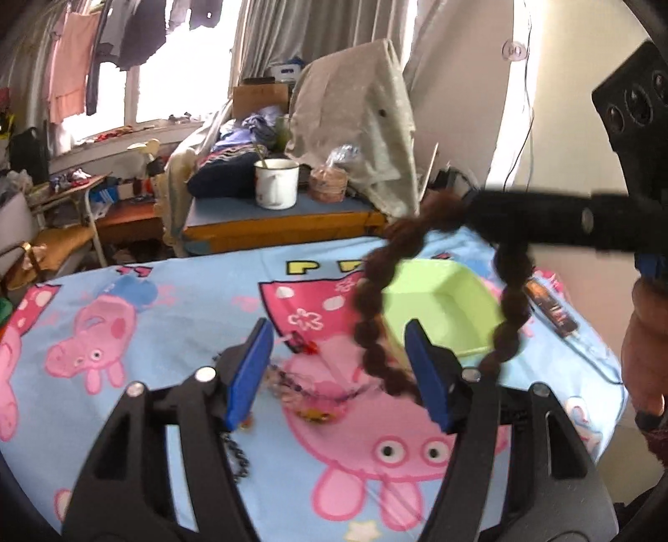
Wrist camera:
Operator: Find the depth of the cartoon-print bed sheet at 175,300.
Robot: Approx. 30.2 cm.
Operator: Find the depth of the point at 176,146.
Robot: Approx. 132.3 cm.
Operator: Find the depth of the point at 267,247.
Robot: Approx. 45.4 cm.
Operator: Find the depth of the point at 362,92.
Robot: Approx. 48.1 cm.
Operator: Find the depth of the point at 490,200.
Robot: Approx. 6.3 cm.
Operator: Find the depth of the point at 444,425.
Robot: Approx. 6.3 cm.
